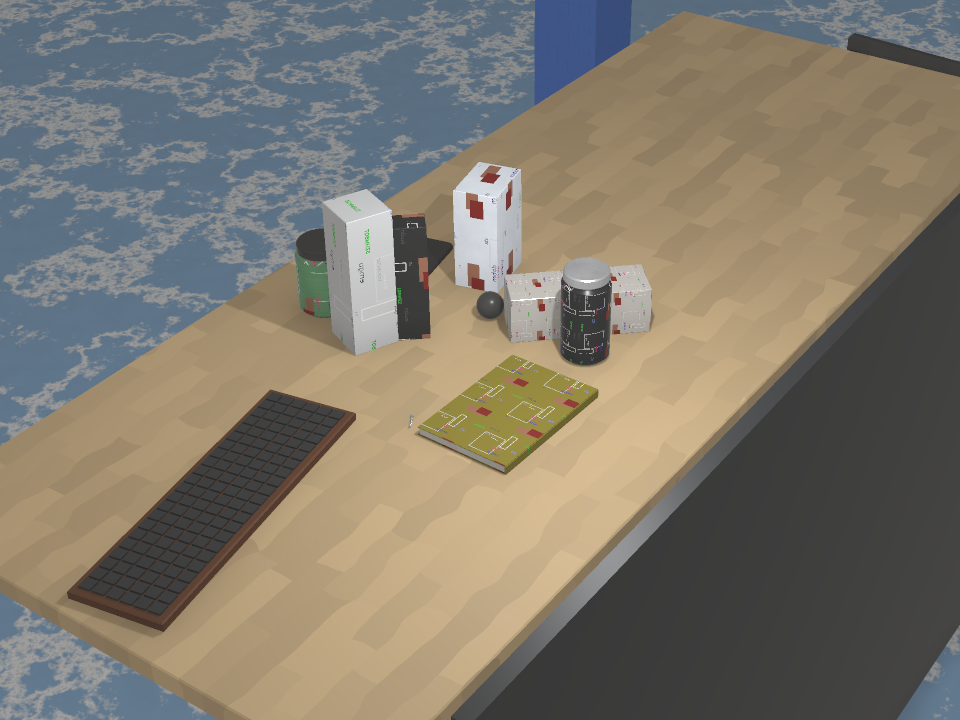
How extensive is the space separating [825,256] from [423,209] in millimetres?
634

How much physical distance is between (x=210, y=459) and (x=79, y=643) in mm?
1230

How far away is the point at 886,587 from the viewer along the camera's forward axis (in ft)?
8.162

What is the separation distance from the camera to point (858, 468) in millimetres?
2146

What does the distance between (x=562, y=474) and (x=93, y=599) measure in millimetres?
583

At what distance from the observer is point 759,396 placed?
7.024 ft

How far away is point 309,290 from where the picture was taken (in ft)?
7.415

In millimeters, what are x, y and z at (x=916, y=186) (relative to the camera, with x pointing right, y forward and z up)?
(708, 2589, 281)

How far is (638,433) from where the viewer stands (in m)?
2.048

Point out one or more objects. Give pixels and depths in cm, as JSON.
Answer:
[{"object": "box", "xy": [411, 276], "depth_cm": 217.9}, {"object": "book", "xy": [508, 413], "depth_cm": 206.7}]

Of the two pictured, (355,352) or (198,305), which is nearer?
(355,352)

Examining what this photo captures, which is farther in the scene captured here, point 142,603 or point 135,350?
point 135,350

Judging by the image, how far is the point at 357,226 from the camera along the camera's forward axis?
210.0 centimetres

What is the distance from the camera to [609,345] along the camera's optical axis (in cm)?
218.3

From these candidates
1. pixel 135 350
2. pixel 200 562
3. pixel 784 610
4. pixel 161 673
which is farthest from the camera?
pixel 135 350

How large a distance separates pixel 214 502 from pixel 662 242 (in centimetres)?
87.5

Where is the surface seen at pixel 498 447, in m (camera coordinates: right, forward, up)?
(0.023, 2.007, -0.110)

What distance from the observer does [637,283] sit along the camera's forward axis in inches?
87.39
